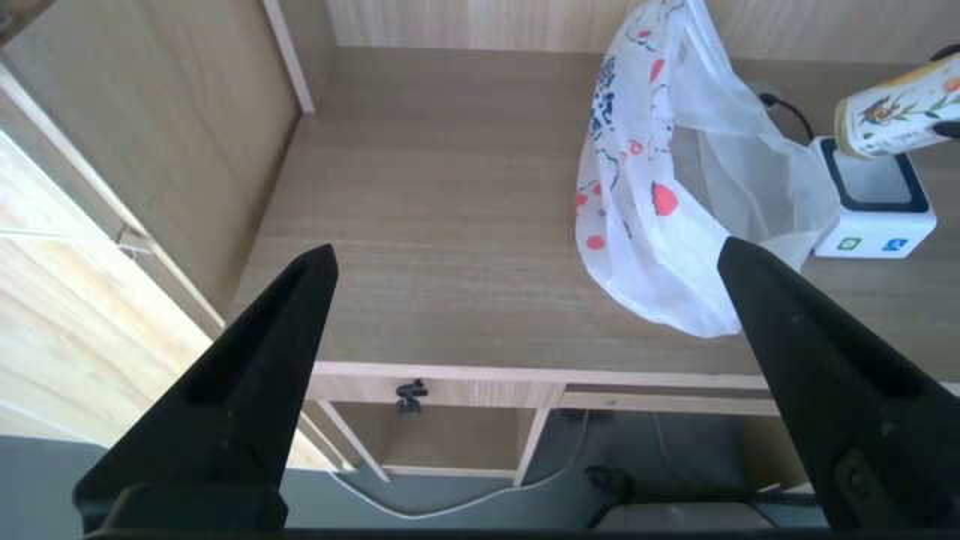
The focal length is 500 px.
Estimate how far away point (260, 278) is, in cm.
47.5
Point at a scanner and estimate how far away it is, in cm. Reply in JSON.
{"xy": [879, 203], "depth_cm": 47.6}
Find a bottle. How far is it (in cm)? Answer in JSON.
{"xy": [900, 111], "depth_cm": 42.7}
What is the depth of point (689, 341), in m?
0.451
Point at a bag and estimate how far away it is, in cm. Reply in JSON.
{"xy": [659, 195], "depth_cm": 40.4}
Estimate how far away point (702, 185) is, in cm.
55.0
